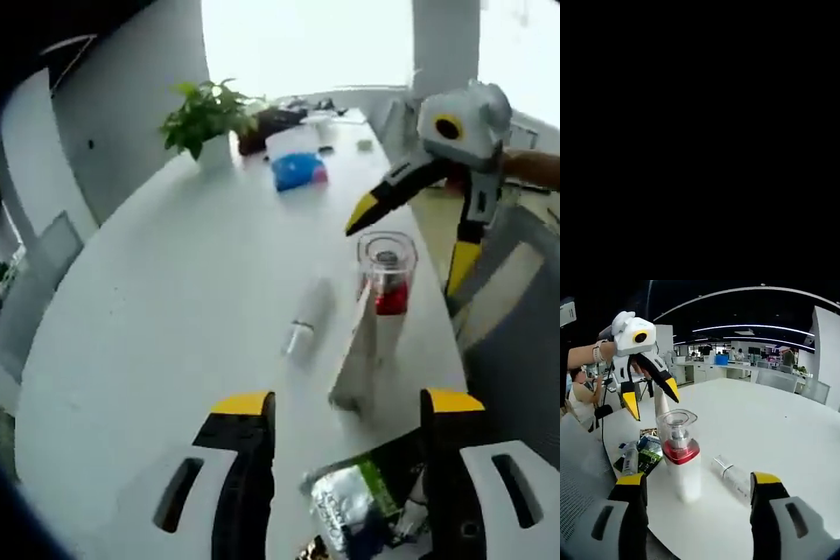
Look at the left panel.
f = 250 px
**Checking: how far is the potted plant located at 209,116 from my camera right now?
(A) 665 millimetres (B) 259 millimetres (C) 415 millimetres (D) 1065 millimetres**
(A) 665 millimetres

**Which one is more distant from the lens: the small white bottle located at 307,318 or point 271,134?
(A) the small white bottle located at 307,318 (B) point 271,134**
(B) point 271,134

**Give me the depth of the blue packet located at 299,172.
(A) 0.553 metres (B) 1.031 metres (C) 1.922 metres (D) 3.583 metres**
(A) 0.553 metres

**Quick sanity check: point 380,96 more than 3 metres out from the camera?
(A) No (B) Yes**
(A) No

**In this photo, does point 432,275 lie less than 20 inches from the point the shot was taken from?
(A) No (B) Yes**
(B) Yes

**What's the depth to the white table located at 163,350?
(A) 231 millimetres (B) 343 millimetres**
(B) 343 millimetres

